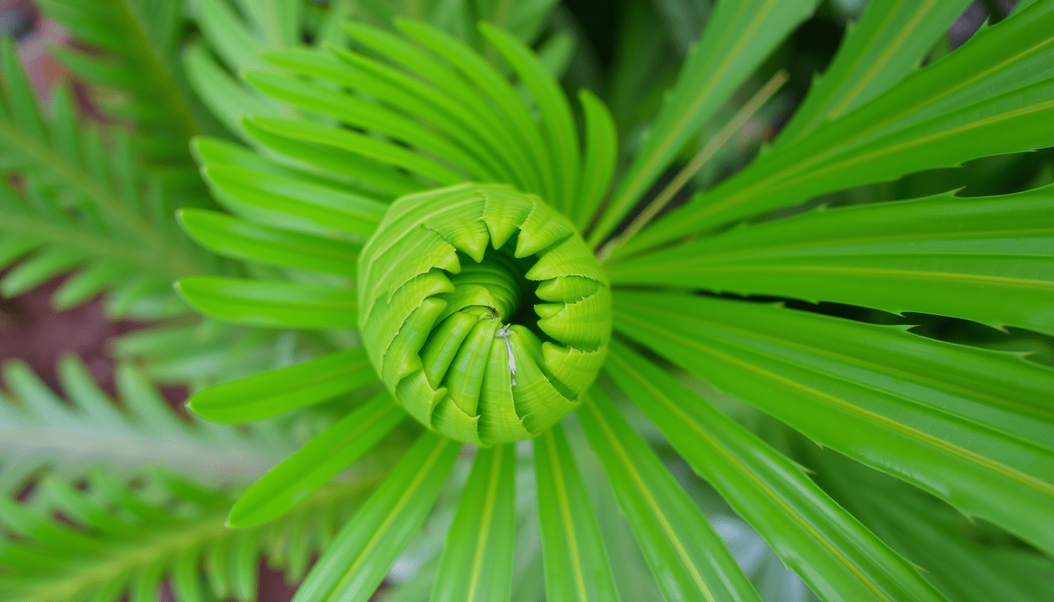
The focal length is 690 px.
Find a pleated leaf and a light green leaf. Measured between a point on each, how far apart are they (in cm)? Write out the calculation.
Pleated leaf: at (285, 387), depth ≈ 21.8 cm
Light green leaf: at (358, 146), depth ≈ 22.2 cm
Gap in the image plane ≈ 8.0 cm
Depth gap = 22.2 − 21.8 = 0.4 cm
Distance = √(gap in the image plane² + depth gap²) = √(8.0² + 0.4²) = 8.0 cm
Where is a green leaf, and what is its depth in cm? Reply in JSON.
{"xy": [368, 118], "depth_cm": 22.8}
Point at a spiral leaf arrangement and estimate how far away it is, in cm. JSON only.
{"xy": [483, 311], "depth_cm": 18.1}
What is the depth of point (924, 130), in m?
0.199
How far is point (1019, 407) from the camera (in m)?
0.175
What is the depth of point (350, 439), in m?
0.221
